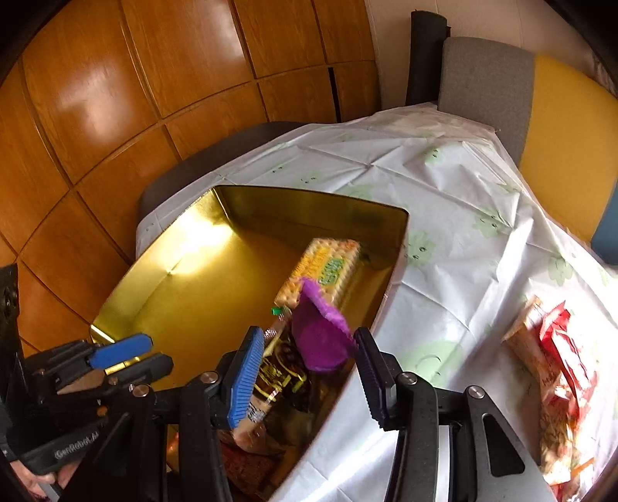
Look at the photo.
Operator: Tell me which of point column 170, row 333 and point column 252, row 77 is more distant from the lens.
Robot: Point column 252, row 77 is more distant.
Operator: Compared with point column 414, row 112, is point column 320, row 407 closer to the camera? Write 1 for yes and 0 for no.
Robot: 1
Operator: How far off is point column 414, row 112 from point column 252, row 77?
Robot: Roughly 602 millimeters.
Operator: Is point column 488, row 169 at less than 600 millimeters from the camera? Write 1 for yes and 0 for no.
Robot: 1
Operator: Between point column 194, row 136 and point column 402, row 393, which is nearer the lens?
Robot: Point column 402, row 393 is closest.
